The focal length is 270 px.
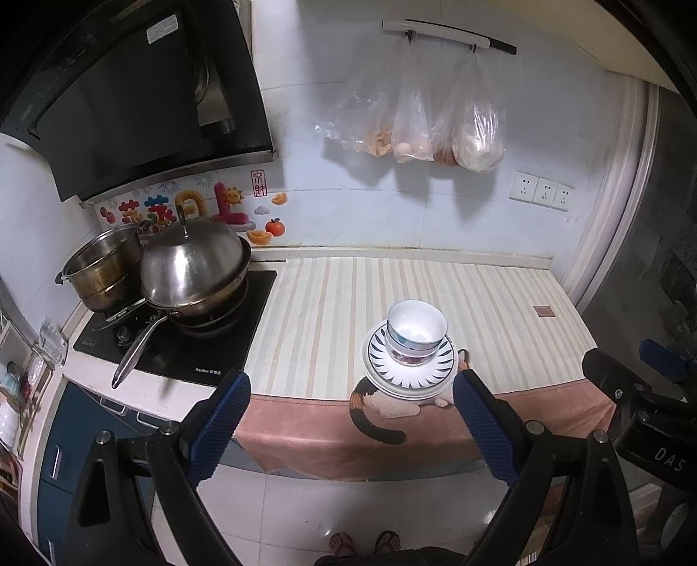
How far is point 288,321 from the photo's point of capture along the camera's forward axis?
643 mm

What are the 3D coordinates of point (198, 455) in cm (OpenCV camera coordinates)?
(-4.8, 5.1, 6.5)

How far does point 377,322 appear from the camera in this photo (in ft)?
2.098

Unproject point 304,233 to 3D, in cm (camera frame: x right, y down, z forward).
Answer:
(-13.7, -19.2, 78.7)

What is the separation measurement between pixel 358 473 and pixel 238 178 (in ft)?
2.665

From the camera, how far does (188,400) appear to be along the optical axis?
470mm

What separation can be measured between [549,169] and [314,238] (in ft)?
2.549

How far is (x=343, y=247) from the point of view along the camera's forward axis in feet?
2.674

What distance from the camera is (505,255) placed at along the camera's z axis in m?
0.801

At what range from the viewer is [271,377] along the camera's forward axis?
1.724 ft

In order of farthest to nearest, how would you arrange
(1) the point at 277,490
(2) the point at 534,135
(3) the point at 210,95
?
(1) the point at 277,490 > (2) the point at 534,135 > (3) the point at 210,95

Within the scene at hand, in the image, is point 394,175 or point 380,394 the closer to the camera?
point 380,394

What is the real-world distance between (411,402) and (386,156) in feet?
1.910

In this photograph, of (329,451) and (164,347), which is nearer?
(329,451)

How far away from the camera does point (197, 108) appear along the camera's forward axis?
43.0cm

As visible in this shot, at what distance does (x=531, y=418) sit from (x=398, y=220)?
626mm

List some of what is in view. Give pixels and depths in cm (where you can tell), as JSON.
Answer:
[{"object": "black glass cooktop", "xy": [183, 340]}, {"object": "domed lid", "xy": [194, 266], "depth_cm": 49.1}, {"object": "steel stockpot", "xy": [103, 270]}, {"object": "rail", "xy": [450, 33]}]

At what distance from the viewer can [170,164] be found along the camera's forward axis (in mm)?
525
